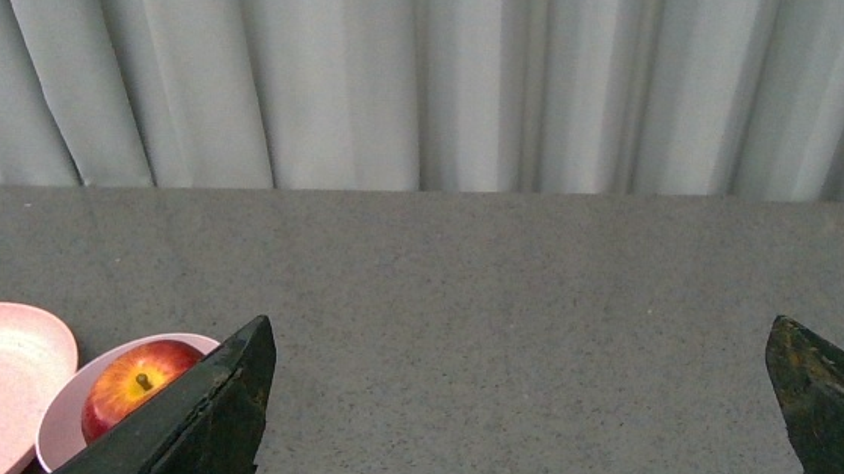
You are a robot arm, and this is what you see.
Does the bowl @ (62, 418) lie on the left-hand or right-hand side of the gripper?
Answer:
left
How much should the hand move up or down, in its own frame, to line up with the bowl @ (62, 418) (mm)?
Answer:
256 millimeters down
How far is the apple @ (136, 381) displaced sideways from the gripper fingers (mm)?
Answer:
204 millimeters left
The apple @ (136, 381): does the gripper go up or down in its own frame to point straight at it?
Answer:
down
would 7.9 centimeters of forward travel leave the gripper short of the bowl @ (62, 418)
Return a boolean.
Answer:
true
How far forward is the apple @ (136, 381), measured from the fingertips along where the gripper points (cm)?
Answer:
18.0 centimeters
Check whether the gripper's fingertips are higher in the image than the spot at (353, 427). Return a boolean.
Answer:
true
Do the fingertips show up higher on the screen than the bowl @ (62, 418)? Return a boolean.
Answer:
true
